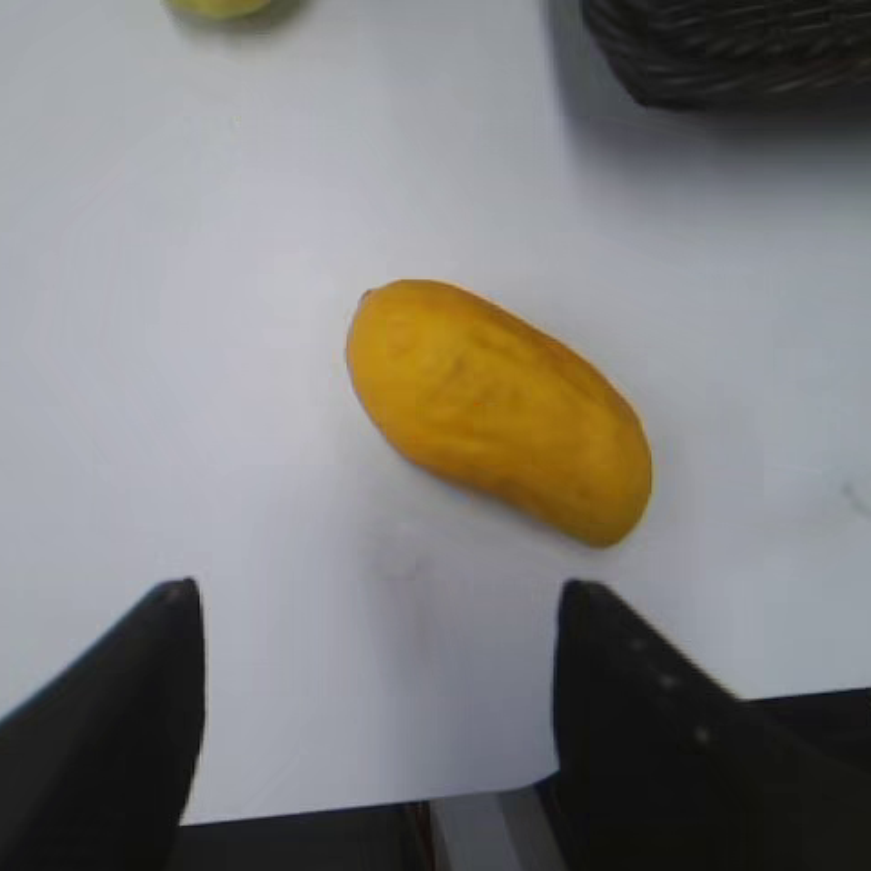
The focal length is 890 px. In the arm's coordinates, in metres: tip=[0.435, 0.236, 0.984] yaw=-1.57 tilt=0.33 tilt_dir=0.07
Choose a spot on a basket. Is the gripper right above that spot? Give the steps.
Basket: pixel (677, 53)
Going straight down, the gripper lands at: (382, 474)
Error right in the picture ≈ 0.079 m
Error up in the picture ≈ 0.126 m
Picture right, in the arm's axes = (cos(yaw), sin(yaw)) = (cos(-1.57), sin(-1.57)) = (0.001, -1.000)
Picture up, in the arm's axes = (-sin(yaw), cos(yaw)) = (1.000, 0.001)
Move = error right × picture right + error up × picture up = 0.079 × (0.001, -1.000) + 0.126 × (1.000, 0.001) = (0.126, -0.079) m
Target = tip + move = (0.435, 0.236) + (0.126, -0.079) = (0.561, 0.157) m
Distance to move = √(0.126² + (-0.079)²) = 0.149 m
Lined up (within 0.02 m)? 0.149 ≥ 0.02, so no
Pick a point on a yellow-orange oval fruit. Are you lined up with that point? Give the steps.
Yellow-orange oval fruit: pixel (476, 394)
Going straight down, the gripper lands at: (382, 474)
Error right in the picture ≈ 0.030 m
Error up in the picture ≈ 0.032 m
Picture right, in the arm's axes = (cos(yaw), sin(yaw)) = (cos(-1.57), sin(-1.57)) = (0.001, -1.000)
Picture up, in the arm's axes = (-sin(yaw), cos(yaw)) = (1.000, 0.001)
Move = error right × picture right + error up × picture up = 0.030 × (0.001, -1.000) + 0.032 × (1.000, 0.001) = (0.032, -0.030) m
Target = tip + move = (0.435, 0.236) + (0.032, -0.030) = (0.467, 0.206) m
Distance to move = √(0.032² + (-0.030)²) = 0.044 m
Lined up (within 0.02 m)? 0.044 ≥ 0.02, so no
